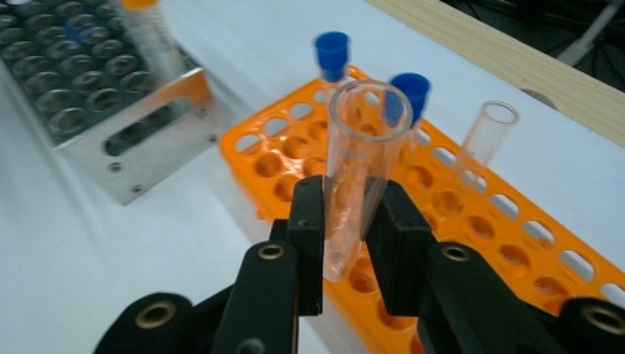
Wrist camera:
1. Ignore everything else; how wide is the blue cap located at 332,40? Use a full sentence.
Edge to edge, the blue cap located at 332,40 spans 14 mm.
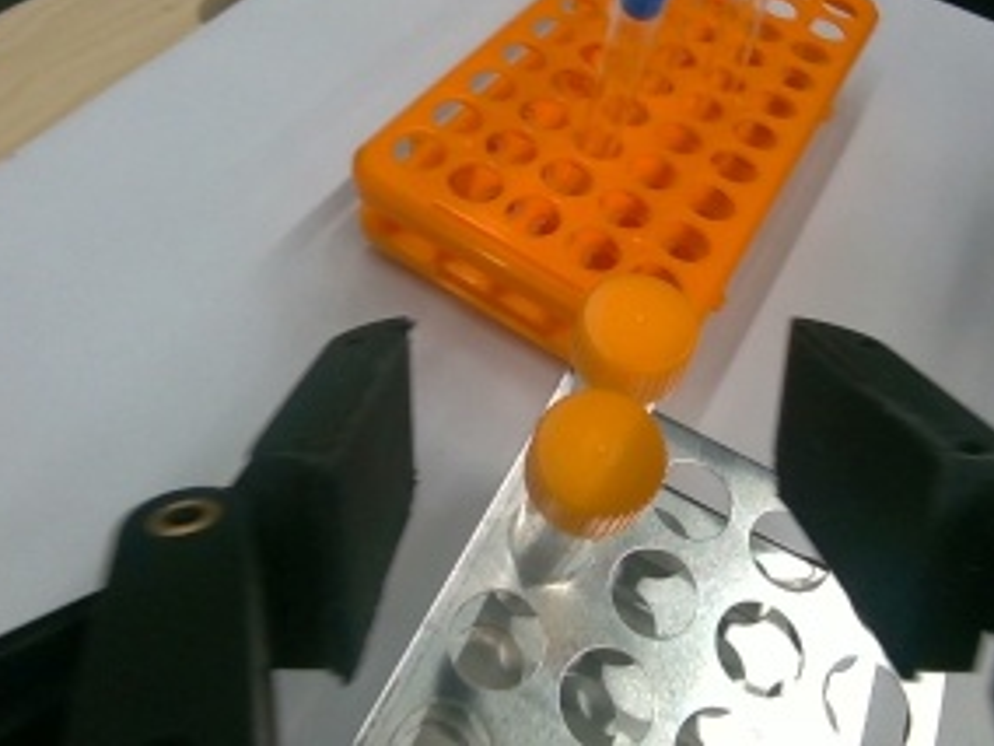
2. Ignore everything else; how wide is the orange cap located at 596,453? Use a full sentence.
Edge to edge, the orange cap located at 596,453 spans 22 mm.
